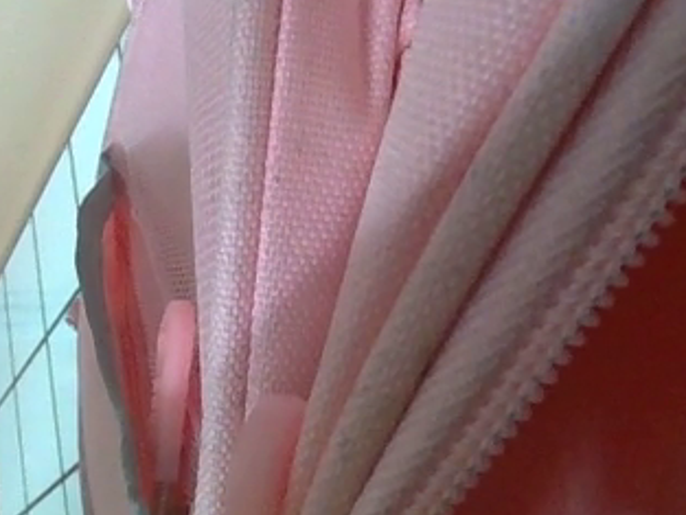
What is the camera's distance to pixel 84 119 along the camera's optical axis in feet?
1.722

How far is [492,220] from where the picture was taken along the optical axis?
77mm

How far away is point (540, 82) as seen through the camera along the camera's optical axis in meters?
0.076

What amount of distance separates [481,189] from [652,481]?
0.180ft

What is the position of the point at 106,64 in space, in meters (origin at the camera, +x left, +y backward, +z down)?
(0.138, -0.498, -0.112)

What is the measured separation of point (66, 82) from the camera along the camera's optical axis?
558 mm

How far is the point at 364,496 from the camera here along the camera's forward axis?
0.258ft

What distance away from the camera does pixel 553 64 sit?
7.6 centimetres

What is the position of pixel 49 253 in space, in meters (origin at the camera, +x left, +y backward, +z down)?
(0.204, -0.587, -0.003)

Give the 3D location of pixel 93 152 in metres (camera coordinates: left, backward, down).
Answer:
(0.148, -0.505, -0.062)

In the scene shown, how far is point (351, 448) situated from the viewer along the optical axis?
0.081 meters

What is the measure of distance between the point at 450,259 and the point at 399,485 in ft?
0.067

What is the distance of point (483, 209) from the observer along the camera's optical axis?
77 mm

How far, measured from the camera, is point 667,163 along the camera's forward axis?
0.071m
